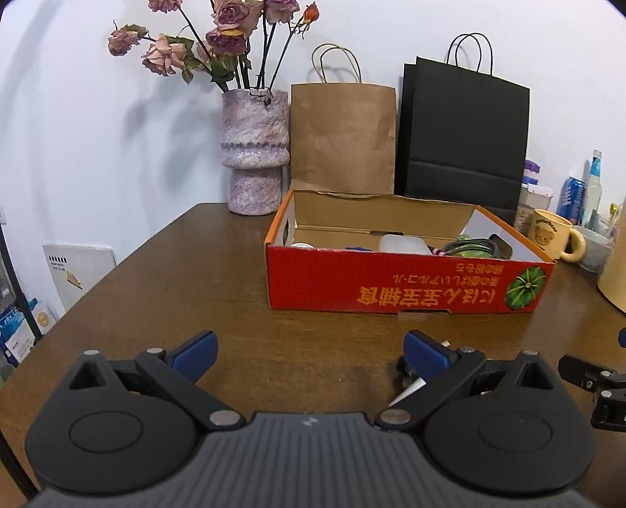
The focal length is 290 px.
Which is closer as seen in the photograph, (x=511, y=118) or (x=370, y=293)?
(x=370, y=293)

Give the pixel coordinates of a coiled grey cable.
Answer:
[473,249]

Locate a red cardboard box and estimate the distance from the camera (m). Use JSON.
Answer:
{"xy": [407, 287], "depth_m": 0.269}

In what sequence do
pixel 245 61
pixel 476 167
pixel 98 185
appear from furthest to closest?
pixel 98 185
pixel 476 167
pixel 245 61

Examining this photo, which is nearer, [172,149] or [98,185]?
[172,149]

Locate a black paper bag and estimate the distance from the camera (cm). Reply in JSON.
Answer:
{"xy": [461, 140], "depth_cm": 45.0}

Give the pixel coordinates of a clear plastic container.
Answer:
[403, 244]

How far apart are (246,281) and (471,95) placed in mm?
498

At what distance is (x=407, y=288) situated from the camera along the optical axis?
0.885 ft

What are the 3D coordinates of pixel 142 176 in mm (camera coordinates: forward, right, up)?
(641, -436, 217)

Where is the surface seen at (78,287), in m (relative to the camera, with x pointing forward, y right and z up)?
(0.816, -0.854, -0.096)

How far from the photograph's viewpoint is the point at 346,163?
52.9 centimetres

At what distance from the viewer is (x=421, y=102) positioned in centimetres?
43.2

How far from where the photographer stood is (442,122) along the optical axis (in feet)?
1.45

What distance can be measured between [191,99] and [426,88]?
1.635ft

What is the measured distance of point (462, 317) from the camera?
282mm

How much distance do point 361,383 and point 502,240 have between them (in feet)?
1.04

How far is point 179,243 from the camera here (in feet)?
1.40

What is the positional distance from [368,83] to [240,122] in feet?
0.92

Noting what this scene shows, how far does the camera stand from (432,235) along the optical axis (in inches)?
18.91

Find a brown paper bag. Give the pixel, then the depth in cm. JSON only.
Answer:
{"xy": [342, 137], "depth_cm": 51.5}

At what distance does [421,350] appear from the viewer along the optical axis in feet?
0.38
